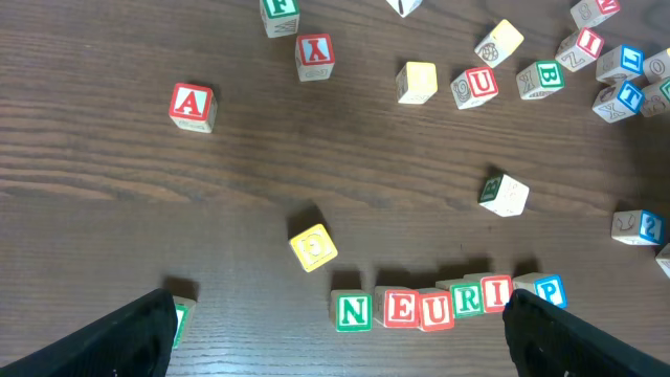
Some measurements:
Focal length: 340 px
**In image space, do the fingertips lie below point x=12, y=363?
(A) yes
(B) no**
B

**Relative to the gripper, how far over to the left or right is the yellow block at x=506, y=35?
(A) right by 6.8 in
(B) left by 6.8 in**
A

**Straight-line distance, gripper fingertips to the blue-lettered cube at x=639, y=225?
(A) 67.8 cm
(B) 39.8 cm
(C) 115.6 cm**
B

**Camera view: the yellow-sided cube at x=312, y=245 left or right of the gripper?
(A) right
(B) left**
B

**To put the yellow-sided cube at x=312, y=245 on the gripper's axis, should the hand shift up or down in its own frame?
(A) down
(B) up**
A

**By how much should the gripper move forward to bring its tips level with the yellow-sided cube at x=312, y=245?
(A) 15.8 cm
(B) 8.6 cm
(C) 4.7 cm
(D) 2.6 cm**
A

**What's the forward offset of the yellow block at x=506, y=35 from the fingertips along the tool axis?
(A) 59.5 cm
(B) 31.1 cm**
B

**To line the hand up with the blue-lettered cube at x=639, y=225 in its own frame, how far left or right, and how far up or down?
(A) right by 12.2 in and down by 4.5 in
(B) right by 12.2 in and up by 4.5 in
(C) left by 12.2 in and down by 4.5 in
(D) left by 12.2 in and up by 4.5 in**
A

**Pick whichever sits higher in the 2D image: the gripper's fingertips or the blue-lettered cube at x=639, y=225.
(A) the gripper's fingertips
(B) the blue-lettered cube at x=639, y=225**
B

